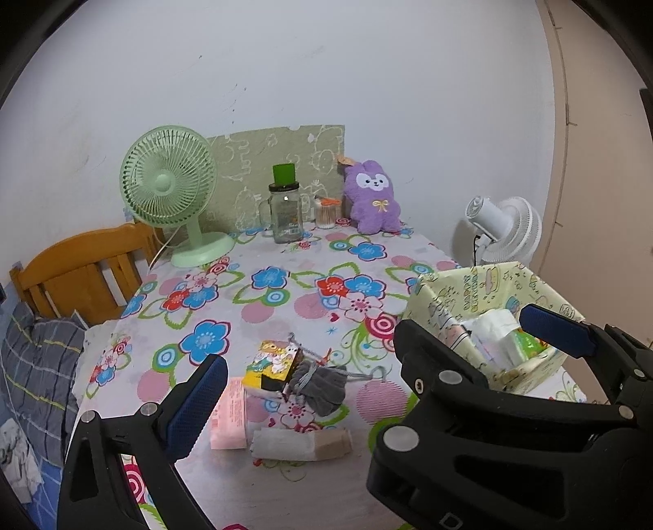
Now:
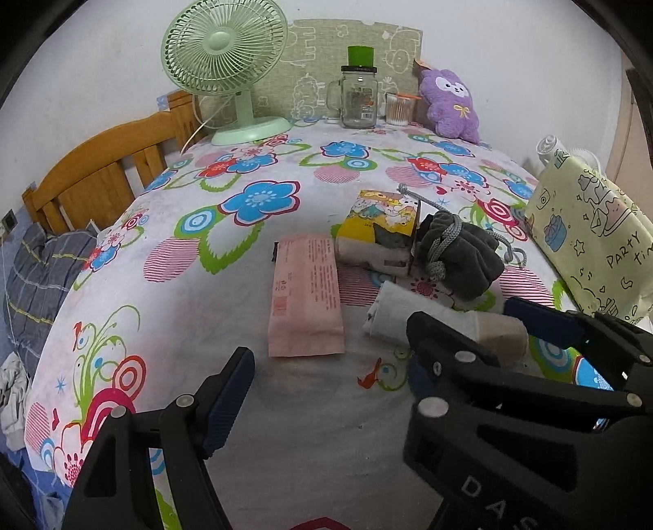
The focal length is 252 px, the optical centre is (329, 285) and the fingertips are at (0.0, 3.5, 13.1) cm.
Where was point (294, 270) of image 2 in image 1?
[221, 403]
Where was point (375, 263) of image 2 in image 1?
[265, 397]
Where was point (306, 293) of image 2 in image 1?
[227, 417]
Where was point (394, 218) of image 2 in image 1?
[278, 366]
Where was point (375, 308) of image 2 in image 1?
[253, 439]
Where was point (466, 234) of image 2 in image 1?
[316, 378]
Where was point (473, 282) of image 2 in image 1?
[323, 407]
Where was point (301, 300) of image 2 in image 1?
[225, 421]
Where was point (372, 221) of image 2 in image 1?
[261, 372]
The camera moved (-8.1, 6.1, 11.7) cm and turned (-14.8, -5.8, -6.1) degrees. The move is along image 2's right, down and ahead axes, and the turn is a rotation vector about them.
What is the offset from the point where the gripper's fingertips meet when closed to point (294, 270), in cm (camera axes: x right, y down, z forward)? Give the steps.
In image 1: (221, 403)
Lens distortion: too large to triangulate
Estimated depth ≈ 15.3 cm
Right of the camera = (x − centre x) × depth / focal length = (294 − 329) × 15.3 / 252 = -2.1 cm
Down from the camera = (y − centre y) × depth / focal length = (270 − 285) × 15.3 / 252 = -0.9 cm
From the fingertips = (right, down, depth) − fingertips = (-2.1, -0.9, 15.3) − (0.0, 3.5, 13.1) = (-2.1, -4.4, 2.2) cm
Between the fingers? no
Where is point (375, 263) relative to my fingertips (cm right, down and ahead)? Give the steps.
In image 1: (265, 397)
Lens distortion: too large to triangulate
Estimated depth ≈ 15.7 cm
Right of the camera = (x − centre x) × depth / focal length = (375 − 329) × 15.7 / 252 = 2.9 cm
Down from the camera = (y − centre y) × depth / focal length = (263 − 285) × 15.7 / 252 = -1.4 cm
From the fingertips = (right, down, depth) − fingertips = (2.9, -1.4, 15.7) − (0.0, 3.5, 13.1) = (2.9, -4.9, 2.6) cm
Between the fingers? no
